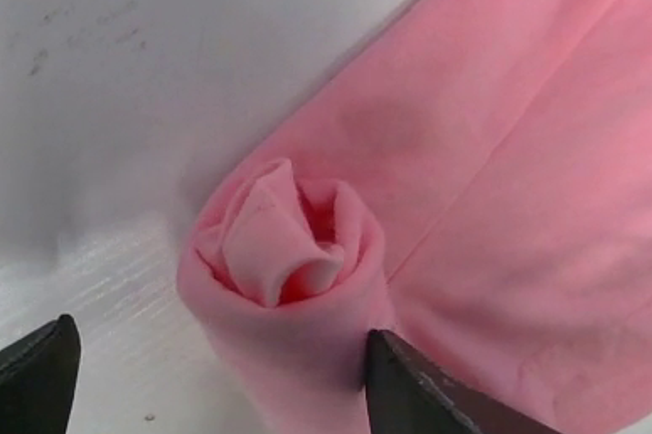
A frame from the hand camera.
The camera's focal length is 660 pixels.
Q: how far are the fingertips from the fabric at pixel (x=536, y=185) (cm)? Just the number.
11.3
